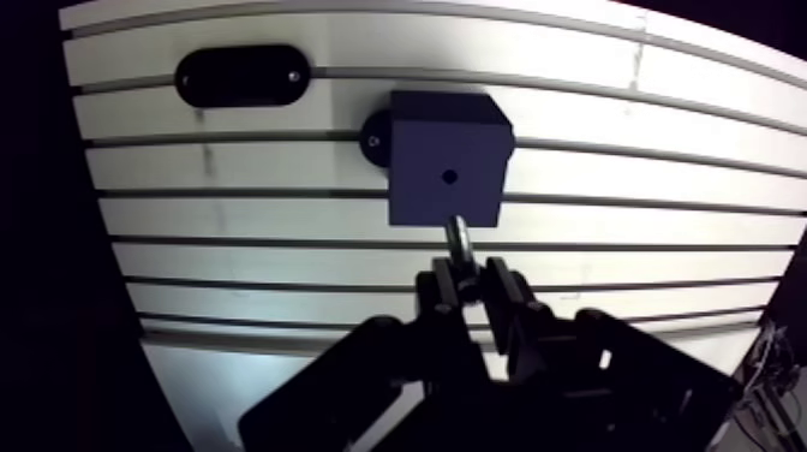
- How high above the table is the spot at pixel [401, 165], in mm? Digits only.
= 72
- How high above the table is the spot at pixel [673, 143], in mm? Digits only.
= 0
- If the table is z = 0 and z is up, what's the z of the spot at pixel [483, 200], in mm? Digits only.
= 71
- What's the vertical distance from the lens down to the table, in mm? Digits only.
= 333
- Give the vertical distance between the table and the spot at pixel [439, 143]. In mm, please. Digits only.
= 71
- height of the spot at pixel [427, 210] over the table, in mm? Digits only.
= 71
